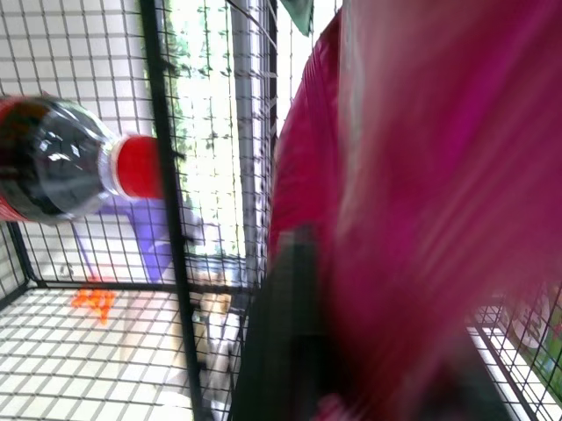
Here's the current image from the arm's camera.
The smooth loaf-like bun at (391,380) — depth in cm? I can't tell, because I don't see any smooth loaf-like bun.
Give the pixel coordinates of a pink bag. (421,175)
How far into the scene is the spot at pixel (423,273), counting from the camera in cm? around 6.2 cm
